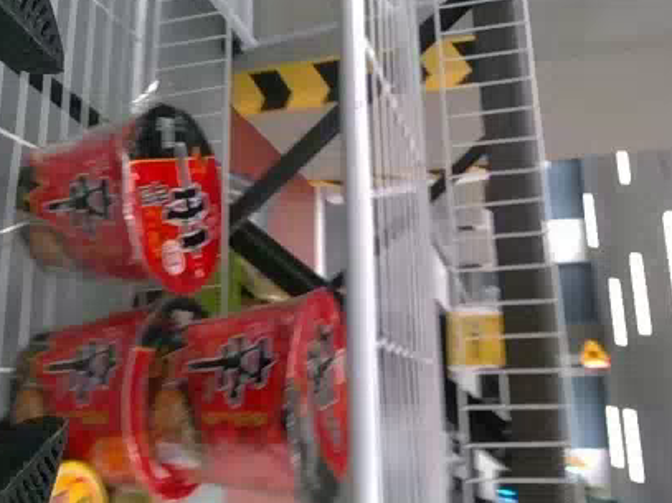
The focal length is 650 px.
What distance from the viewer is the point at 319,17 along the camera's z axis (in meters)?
1.80

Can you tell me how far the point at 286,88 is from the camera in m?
1.79

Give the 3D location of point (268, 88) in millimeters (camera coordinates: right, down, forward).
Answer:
(-189, -458, 1809)

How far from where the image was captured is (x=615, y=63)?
5.374 ft

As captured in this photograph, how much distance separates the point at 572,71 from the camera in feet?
5.49

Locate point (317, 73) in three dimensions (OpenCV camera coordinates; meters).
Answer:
(-0.050, -0.489, 1.771)

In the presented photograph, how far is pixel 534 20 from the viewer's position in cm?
161.5

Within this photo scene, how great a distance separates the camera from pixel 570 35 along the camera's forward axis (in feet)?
5.20

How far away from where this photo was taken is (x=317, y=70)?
177.3 cm

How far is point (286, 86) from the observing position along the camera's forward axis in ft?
5.89

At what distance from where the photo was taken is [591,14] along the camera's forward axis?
1.58 meters
